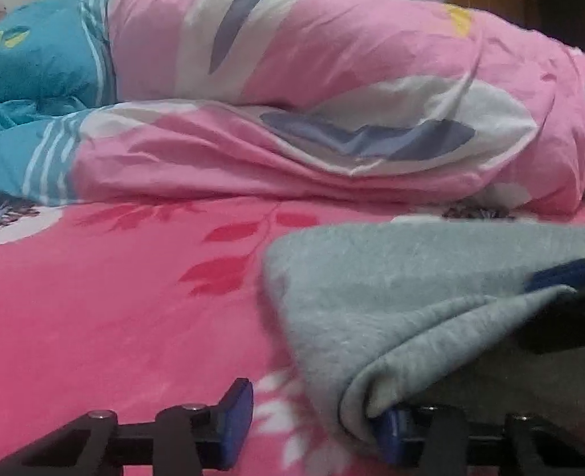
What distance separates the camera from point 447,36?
484mm

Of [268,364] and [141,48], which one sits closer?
[268,364]

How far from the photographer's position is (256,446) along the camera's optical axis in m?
0.15

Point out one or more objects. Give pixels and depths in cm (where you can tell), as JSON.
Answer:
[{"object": "grey fleece garment", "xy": [397, 298]}, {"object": "thick rolled duvet", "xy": [334, 87], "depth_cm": 46.8}, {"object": "bed", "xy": [49, 309], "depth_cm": 24.2}]

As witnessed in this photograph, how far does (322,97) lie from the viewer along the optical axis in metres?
0.48

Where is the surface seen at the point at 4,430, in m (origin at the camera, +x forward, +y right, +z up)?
(0.138, -0.126, -0.078)

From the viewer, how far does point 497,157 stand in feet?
1.50

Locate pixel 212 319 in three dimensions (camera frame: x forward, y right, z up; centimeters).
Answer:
(24.3, -4.7, -4.7)

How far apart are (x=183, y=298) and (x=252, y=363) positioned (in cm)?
8.6

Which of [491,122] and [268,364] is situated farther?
[491,122]

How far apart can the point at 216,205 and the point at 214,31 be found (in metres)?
0.22

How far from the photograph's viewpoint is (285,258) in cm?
25.6

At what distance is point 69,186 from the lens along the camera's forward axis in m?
0.47

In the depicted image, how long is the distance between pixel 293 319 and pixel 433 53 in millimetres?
412

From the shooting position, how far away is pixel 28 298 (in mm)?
254

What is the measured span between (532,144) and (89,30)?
77.7cm

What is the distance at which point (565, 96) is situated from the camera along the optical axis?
1.864 ft
